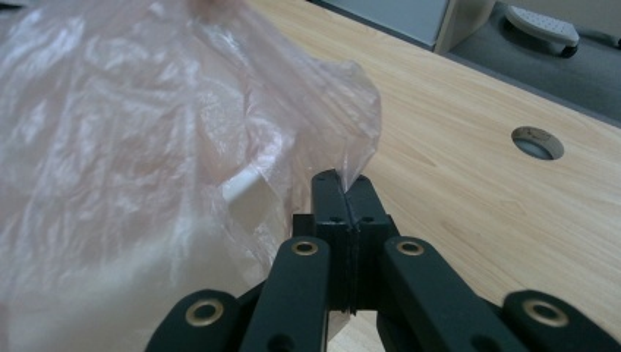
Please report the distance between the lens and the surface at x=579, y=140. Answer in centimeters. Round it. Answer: approximately 33cm
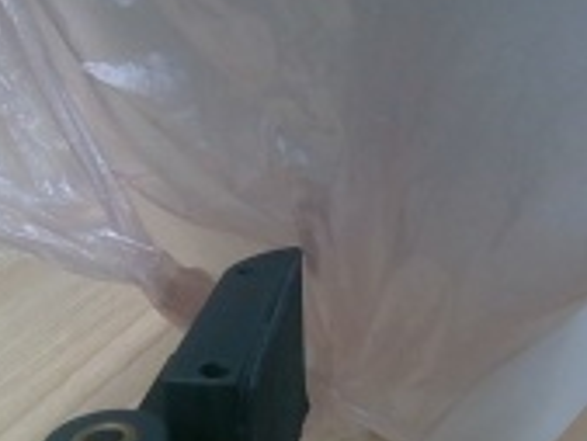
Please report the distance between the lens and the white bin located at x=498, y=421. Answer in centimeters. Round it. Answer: approximately 16cm
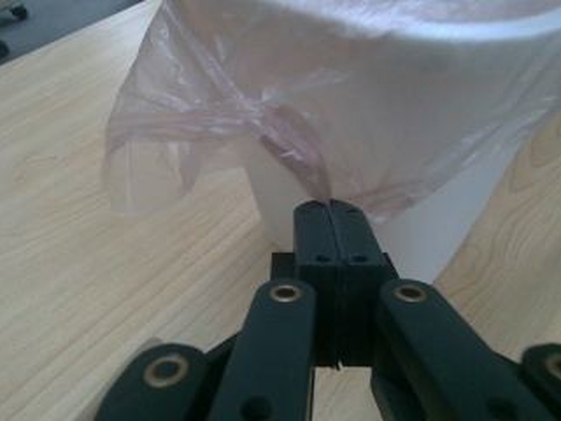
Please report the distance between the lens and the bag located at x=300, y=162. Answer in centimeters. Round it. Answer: approximately 12cm
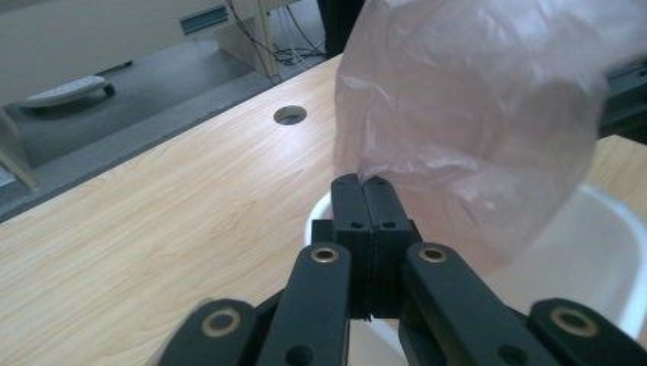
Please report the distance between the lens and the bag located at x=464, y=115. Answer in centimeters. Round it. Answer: approximately 11cm
